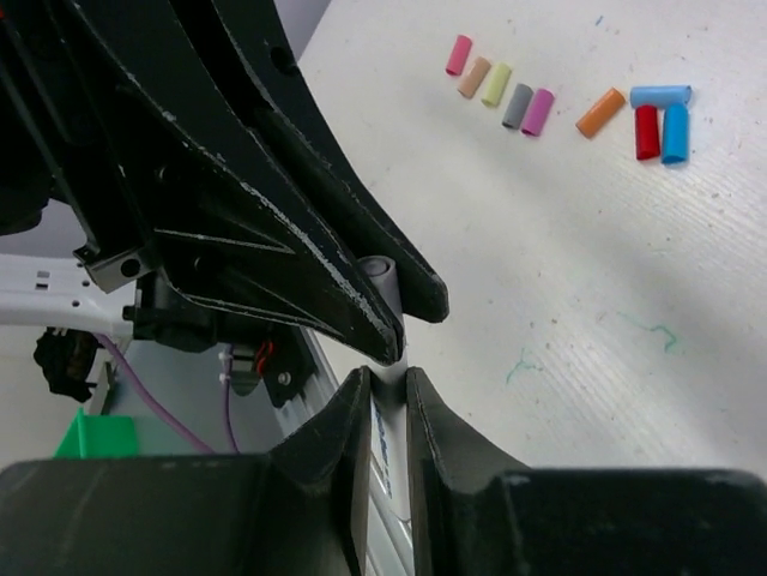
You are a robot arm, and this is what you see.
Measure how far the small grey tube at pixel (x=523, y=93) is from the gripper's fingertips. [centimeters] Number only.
26.9

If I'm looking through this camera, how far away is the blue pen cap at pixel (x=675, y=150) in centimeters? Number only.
26.0

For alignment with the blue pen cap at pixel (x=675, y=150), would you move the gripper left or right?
right

